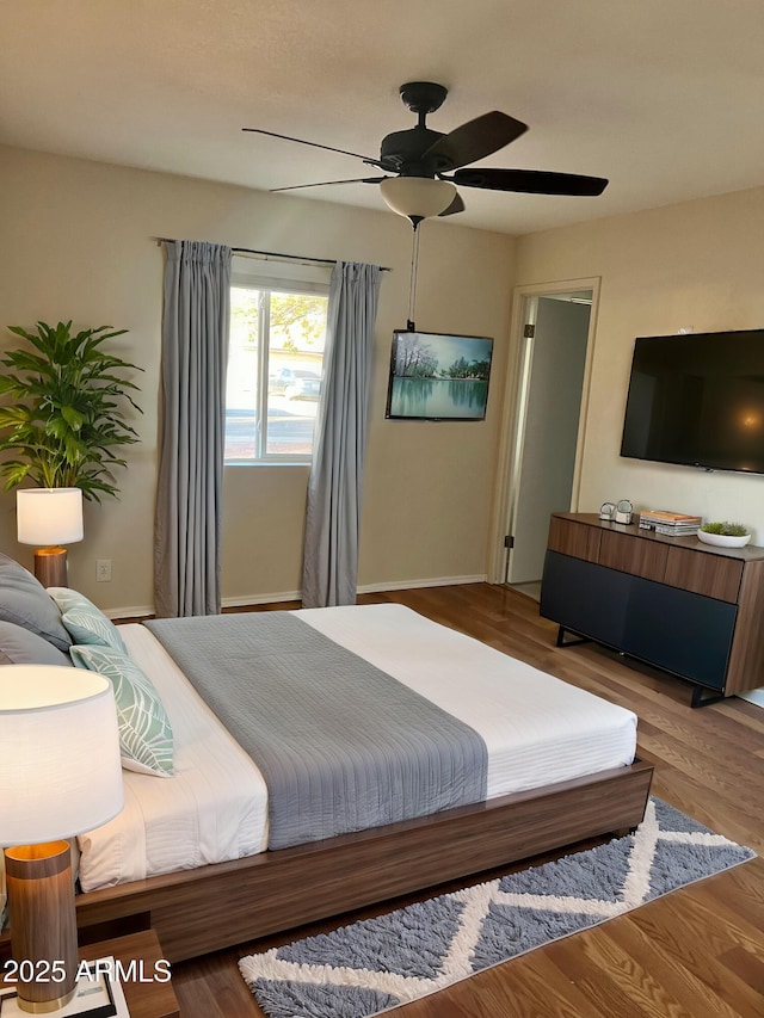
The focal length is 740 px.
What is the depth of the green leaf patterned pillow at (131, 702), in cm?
192.7
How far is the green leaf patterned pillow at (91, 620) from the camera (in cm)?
232.2
